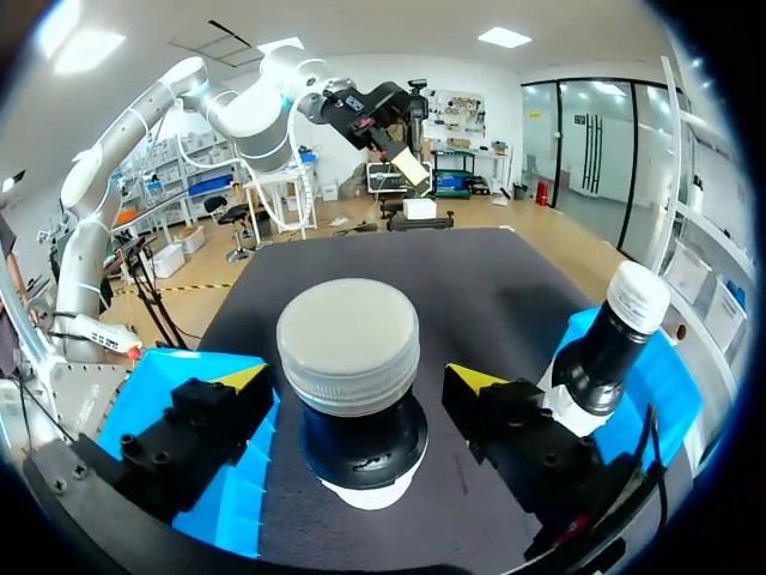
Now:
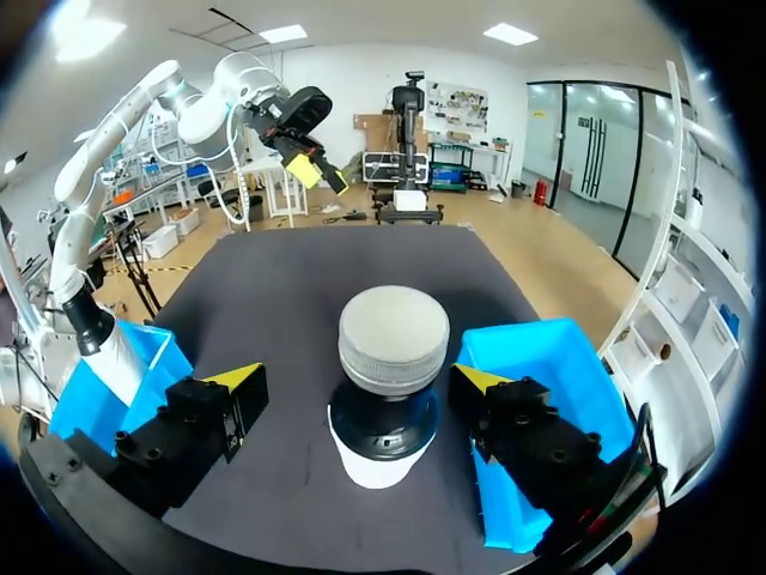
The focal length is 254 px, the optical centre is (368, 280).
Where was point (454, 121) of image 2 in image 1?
[453, 128]
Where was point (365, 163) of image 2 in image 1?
[370, 174]
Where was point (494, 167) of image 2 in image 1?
[496, 170]
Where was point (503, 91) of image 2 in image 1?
[498, 95]
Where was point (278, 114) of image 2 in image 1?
[358, 107]
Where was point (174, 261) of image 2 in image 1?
[183, 280]
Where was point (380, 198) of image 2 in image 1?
[388, 208]
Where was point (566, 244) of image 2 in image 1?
[573, 242]
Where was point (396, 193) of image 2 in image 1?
[406, 202]
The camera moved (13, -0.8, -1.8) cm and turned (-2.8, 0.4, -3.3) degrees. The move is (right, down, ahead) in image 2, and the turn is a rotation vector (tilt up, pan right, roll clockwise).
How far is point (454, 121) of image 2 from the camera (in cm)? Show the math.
Match in image 1: (453, 128)
Lens distortion: too large to triangulate
Depth ≈ 351.8 cm
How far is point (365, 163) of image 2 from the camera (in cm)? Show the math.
Match in image 1: (370, 174)
Lens distortion: too large to triangulate
Depth ≈ 341.5 cm
